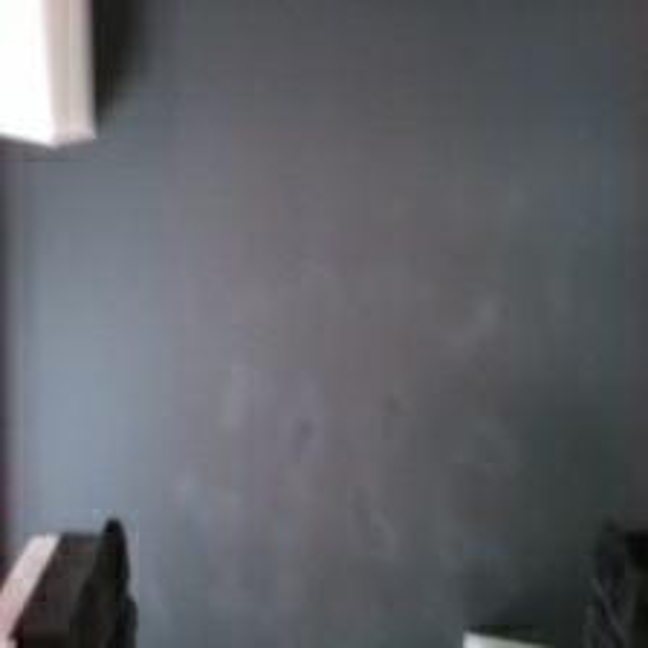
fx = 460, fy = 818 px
How far is the surface at (409, 85) from where the picture was taken?
a) 182 mm
b) 342 mm
c) 645 mm
-> a) 182 mm
The surface at (507, 403) — depth?
a) 200 mm
b) 397 mm
-> a) 200 mm
If you stretched a string from the surface at (507, 403) straight to the surface at (151, 258), how long would it be?
a) 156 mm
b) 100 mm
c) 245 mm
-> a) 156 mm
Please report the distance between the lens and the surface at (53, 264).
a) 191 mm
b) 352 mm
-> a) 191 mm
How far is the surface at (478, 33) from where the picture was taken?
a) 179 mm
b) 290 mm
-> a) 179 mm
